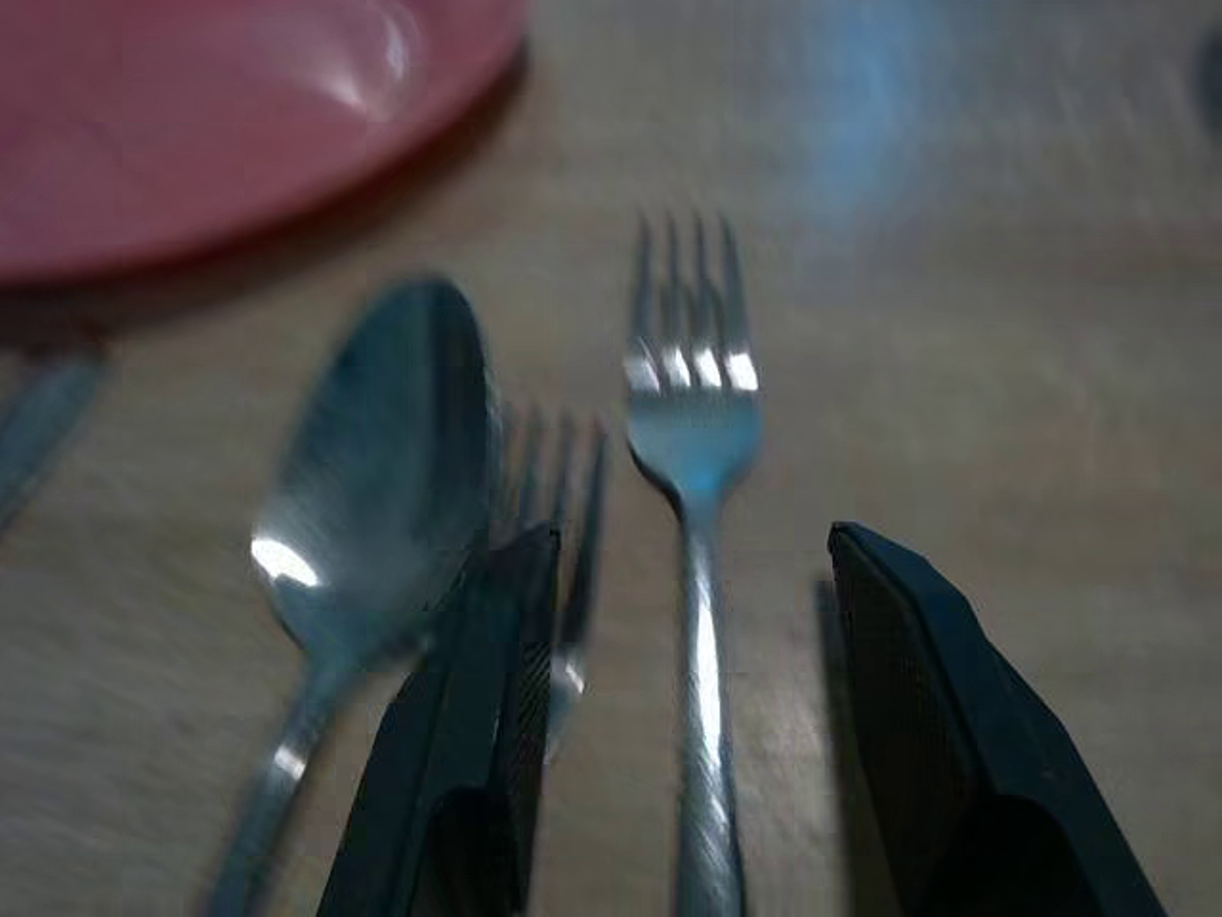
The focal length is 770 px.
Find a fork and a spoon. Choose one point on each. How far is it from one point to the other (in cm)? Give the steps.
Fork: at (692, 411), depth ≈ 12.9 cm
Spoon: at (373, 478), depth ≈ 11.6 cm
Difference across the image ≈ 5.0 cm
Depth difference = 12.9 − 11.6 = 1.3 cm
Straight-line distance = √(difference across the image² + depth difference²) = √(5.0² + 1.3²) = 5.2 cm
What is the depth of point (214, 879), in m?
0.09
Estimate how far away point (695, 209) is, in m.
0.16
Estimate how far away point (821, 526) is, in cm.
11.8
